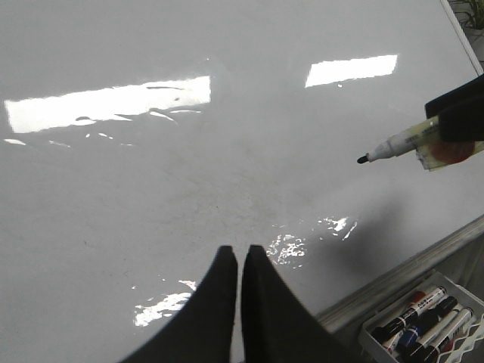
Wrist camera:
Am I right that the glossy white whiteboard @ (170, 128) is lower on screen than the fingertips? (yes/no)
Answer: No
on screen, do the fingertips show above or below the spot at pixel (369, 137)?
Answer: Below
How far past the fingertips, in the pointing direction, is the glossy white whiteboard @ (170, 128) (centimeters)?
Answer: Approximately 19.1 cm
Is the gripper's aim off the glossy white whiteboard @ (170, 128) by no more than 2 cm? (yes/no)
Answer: No
